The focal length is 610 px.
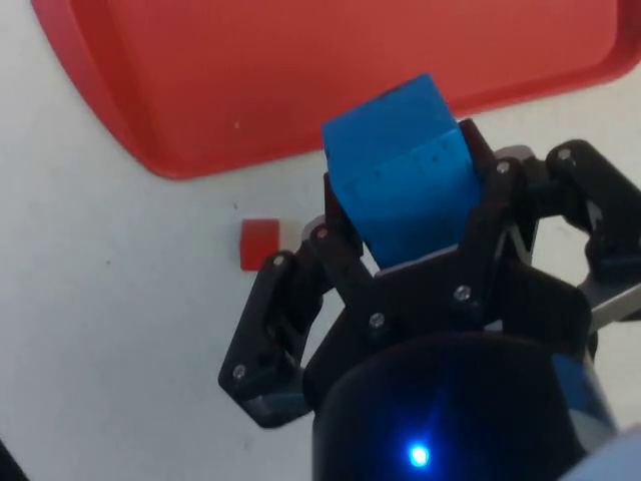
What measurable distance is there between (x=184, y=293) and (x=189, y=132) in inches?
5.40

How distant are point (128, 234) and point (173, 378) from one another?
0.471ft

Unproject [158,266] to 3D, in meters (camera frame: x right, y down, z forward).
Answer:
(-0.129, 0.012, 0.482)

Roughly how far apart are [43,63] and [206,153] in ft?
0.388

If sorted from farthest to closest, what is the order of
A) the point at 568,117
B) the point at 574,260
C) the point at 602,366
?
the point at 602,366 > the point at 574,260 > the point at 568,117

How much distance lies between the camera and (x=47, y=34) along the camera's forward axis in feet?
1.199

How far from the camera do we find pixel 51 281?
0.485 metres

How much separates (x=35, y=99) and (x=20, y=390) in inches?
10.41

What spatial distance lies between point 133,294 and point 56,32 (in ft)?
0.685

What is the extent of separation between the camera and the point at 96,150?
435mm

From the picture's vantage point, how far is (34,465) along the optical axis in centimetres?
58.3

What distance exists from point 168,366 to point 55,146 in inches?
8.13

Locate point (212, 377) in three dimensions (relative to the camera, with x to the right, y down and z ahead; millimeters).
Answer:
(-97, 111, 539)

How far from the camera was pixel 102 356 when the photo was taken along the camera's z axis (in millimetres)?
523

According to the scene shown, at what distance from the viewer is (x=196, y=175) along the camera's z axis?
43.4 cm

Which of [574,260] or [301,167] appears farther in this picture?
[574,260]

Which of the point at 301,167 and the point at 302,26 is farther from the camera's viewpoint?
the point at 301,167

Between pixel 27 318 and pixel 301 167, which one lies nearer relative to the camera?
pixel 301 167

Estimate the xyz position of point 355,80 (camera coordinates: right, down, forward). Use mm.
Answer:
(22, -115, 412)

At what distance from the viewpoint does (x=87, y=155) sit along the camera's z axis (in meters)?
0.436

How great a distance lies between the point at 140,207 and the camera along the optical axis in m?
0.457

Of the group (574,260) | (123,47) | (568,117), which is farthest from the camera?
(574,260)

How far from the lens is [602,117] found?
17.17 inches
